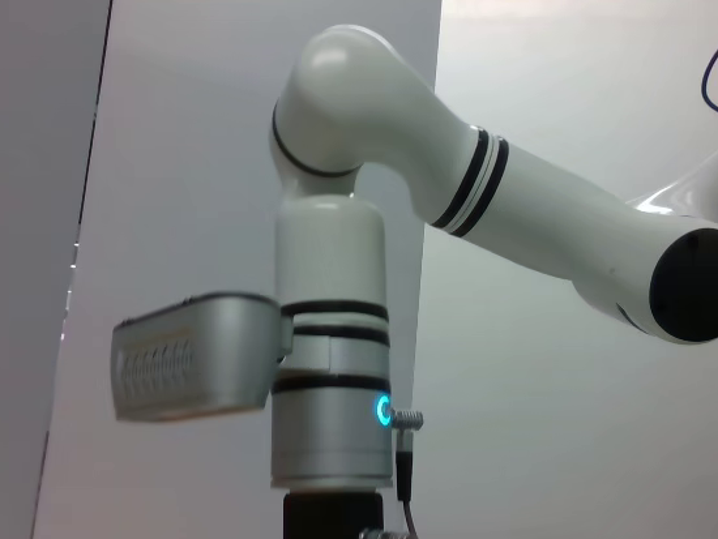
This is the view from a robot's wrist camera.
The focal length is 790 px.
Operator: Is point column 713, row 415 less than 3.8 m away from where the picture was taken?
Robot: yes
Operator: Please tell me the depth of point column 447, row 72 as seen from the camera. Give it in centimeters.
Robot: I'd estimate 289.1 cm.
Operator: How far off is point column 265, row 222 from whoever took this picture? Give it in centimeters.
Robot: Somewhere near 91.8 cm.
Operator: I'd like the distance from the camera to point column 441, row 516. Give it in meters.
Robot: About 2.483 m.
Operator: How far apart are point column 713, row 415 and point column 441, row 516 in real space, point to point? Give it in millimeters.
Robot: approx 937 mm
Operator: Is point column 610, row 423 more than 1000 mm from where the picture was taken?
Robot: yes
